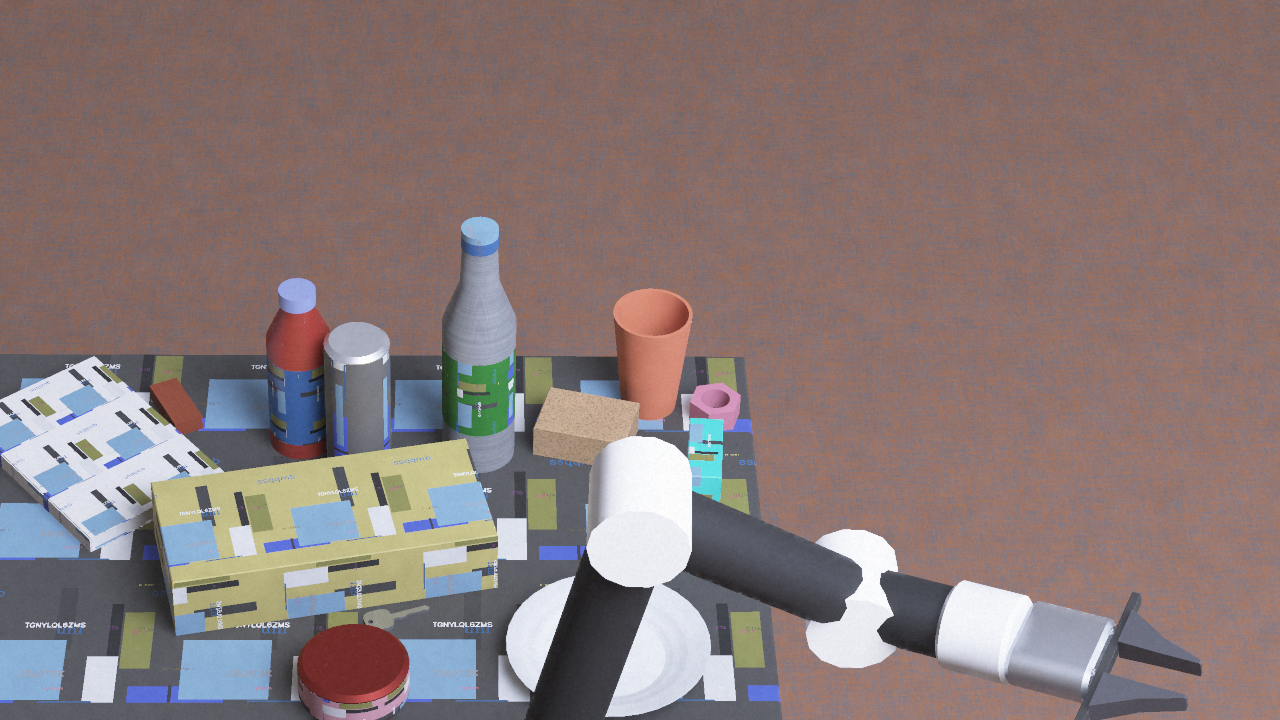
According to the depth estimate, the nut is 2.71 m from the camera.
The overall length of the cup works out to 0.11 m.
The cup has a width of 0.06 m.
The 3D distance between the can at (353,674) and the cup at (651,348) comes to 0.41 m.
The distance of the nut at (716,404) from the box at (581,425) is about 0.13 m.
